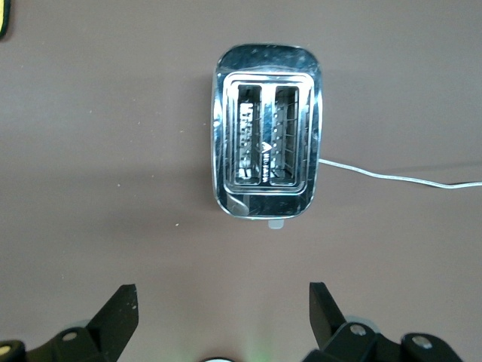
Prompt: To get the tool pointing straight at the chrome-topped toaster located at (x=267, y=132), which way do I go and by how much (cm)?
Response: right 4.8 / up 10.0

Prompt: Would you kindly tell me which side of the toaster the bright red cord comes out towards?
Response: The cord is white, towards the right.

Prompt: The chrome-topped toaster located at (x=267, y=132) — depth (cm)? Digits only.
Response: 40.9

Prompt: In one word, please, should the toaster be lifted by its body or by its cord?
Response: Body

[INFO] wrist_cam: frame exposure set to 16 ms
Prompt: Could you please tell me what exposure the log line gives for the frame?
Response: The log line gives an exposure of 16 ms.

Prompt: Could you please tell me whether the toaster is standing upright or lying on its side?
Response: The toaster is standing upright, with its slots facing up.

